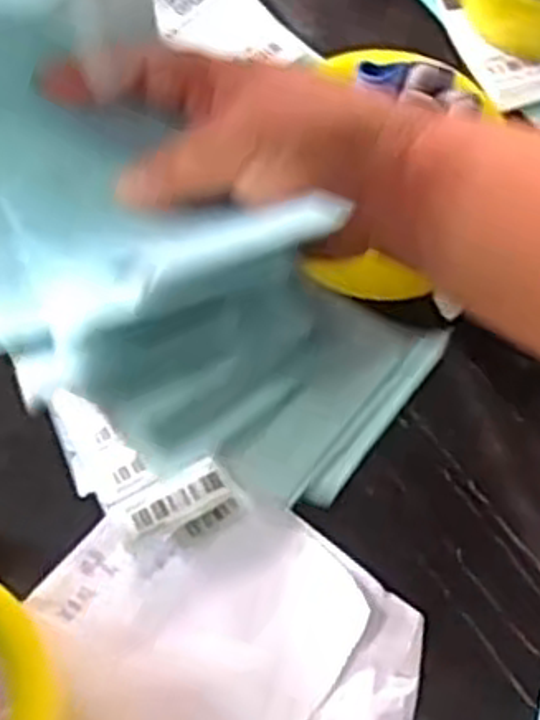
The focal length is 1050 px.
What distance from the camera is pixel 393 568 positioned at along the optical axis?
474mm

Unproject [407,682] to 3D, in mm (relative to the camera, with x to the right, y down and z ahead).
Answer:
(56, 129, 447)

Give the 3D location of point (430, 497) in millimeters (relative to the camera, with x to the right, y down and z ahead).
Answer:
(73, 61, 487)

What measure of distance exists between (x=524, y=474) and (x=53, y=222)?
24.5cm

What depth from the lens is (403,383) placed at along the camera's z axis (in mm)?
386

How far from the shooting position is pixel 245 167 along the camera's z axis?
37.4 centimetres

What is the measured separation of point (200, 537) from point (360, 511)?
72mm

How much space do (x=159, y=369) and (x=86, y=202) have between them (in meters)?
0.082

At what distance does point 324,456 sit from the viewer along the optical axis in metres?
0.377

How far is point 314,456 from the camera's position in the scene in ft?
1.231

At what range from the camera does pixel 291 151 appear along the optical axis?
370 mm

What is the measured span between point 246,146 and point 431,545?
0.680 ft

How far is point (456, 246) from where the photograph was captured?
369mm

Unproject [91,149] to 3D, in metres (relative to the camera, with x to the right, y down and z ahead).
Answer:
(-0.068, -0.080, 0.396)

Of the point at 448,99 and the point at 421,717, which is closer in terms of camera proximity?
the point at 421,717

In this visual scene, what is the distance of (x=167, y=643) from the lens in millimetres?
466

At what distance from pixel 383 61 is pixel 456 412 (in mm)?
180

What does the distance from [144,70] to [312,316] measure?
11.2 cm

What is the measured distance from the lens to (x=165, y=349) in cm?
35.1
